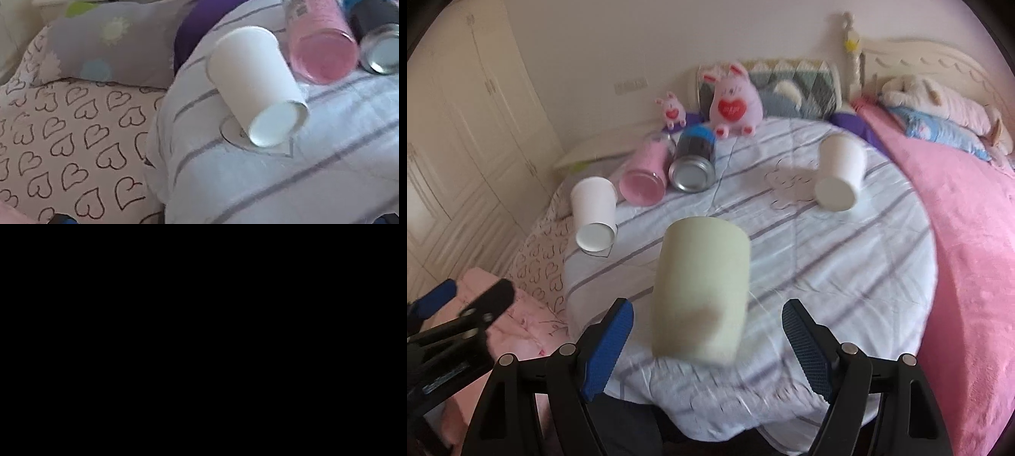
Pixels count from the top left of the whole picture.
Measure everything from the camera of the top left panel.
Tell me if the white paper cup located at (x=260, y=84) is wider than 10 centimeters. no
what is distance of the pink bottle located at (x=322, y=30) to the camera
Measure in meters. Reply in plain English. The estimated depth of the pink bottle located at (x=322, y=30) from the camera is 0.305 meters.
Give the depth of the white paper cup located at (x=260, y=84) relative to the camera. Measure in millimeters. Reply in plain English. The z-distance from the camera to the white paper cup located at (x=260, y=84) is 270 millimeters.
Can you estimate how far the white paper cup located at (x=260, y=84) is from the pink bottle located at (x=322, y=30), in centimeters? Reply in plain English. The distance from the pink bottle located at (x=322, y=30) to the white paper cup located at (x=260, y=84) is 8.9 centimeters.
